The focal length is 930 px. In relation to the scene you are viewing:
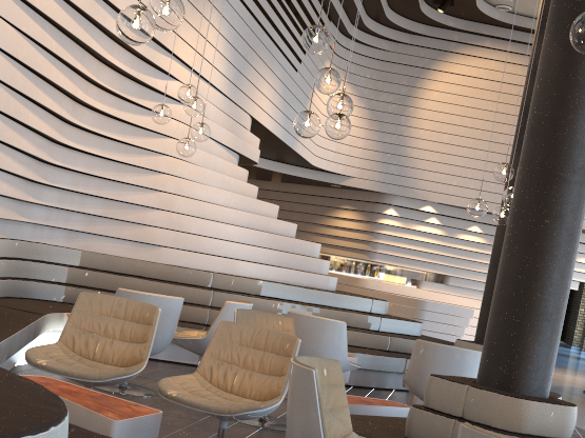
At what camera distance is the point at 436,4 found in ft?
53.9

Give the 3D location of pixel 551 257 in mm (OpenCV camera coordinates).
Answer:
(1313, 200, 4796)

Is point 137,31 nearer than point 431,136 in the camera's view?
Yes

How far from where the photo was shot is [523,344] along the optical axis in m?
4.78

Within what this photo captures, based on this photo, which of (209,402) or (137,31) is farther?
(209,402)

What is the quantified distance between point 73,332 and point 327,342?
2.71 m

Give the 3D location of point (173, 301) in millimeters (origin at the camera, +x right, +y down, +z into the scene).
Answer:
(-865, 601, 6691)

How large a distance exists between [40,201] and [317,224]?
1065 cm

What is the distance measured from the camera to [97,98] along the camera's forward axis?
317 inches

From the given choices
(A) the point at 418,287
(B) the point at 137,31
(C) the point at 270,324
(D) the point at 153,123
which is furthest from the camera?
(A) the point at 418,287

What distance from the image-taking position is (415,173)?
56.3ft

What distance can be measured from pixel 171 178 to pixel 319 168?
7.69 m

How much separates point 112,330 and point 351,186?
11933mm

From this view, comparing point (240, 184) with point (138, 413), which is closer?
point (138, 413)

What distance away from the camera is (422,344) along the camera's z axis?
7101mm

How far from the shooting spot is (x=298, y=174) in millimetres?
16981

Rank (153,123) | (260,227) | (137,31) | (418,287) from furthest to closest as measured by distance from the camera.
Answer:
(418,287) > (260,227) > (153,123) > (137,31)

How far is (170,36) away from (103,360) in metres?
4.05

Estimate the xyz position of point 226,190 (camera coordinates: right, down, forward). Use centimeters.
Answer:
(-75, -32, 1044)

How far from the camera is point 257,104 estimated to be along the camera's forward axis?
12068 millimetres

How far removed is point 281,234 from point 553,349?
6.25 m

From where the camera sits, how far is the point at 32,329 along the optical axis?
679 centimetres

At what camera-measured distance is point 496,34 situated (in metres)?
17.1
